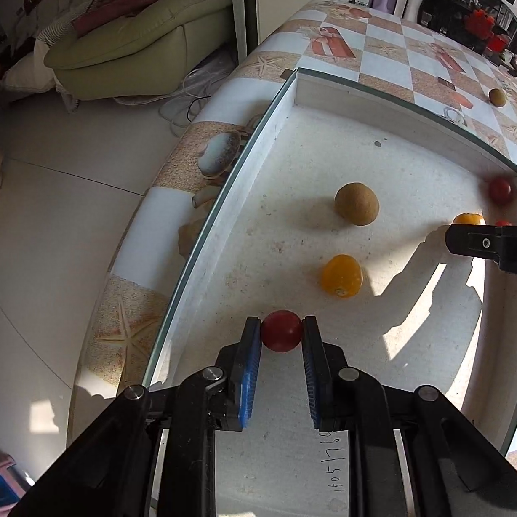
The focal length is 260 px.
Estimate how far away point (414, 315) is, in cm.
13.6
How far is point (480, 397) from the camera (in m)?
0.12
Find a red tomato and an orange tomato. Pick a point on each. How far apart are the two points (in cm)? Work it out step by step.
Red tomato: pixel (280, 327), depth ≈ 11.3 cm
Orange tomato: pixel (341, 280), depth ≈ 12.5 cm
Gap across the image ≈ 3.6 cm
Depth gap = 12.5 − 11.3 = 1.2 cm
Straight-line distance = √(gap across the image² + depth gap²) = √(3.6² + 1.2²) = 3.8 cm
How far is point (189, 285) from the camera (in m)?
0.12
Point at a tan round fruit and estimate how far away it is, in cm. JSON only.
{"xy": [355, 202], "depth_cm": 13.4}
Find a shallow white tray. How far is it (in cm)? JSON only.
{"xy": [432, 316], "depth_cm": 13.6}
